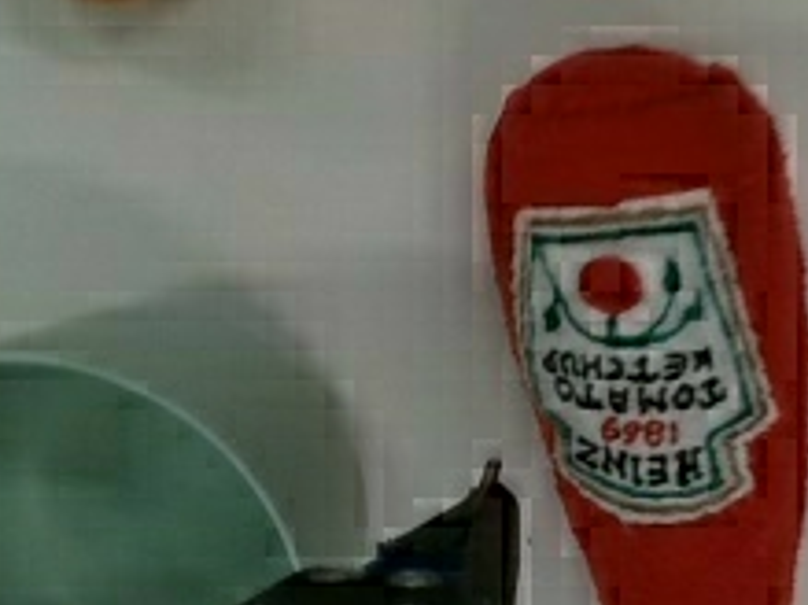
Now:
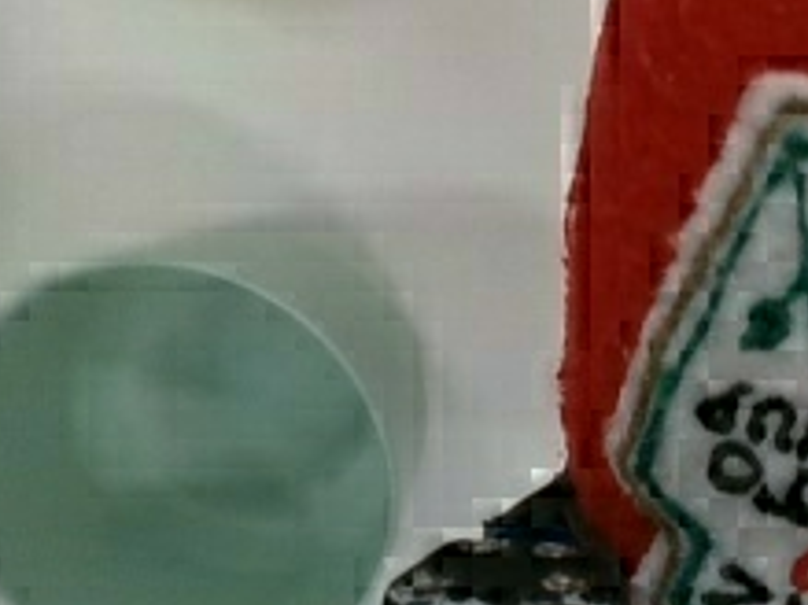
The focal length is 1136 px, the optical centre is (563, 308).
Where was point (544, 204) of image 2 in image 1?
hidden
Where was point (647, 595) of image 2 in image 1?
moved
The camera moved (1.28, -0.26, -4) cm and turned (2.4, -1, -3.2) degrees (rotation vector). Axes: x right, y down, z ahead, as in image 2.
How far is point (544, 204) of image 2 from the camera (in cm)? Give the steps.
In image 1: hidden, so can't triangulate
Depth ≈ 34.8 cm
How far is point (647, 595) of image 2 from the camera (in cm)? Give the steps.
In image 1: it moved, so can't triangulate
Depth ≈ 12.6 cm
